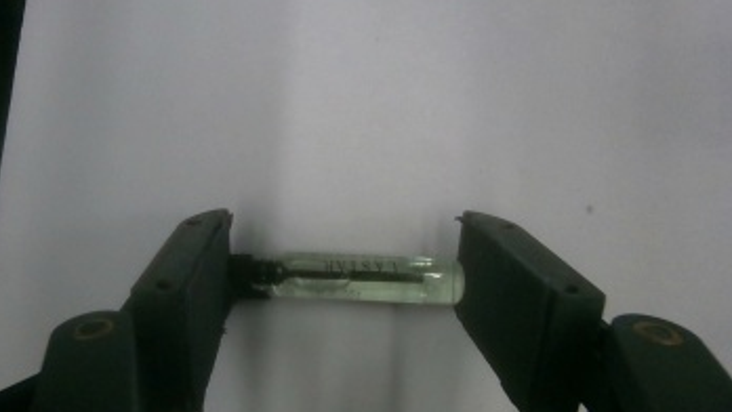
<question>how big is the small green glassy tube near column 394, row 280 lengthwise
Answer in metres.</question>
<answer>At full length, the small green glassy tube near column 394, row 280 measures close to 0.040 metres.</answer>
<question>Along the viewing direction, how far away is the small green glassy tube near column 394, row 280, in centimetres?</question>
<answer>Looking through the camera, the small green glassy tube near column 394, row 280 is about 8.7 centimetres away.</answer>
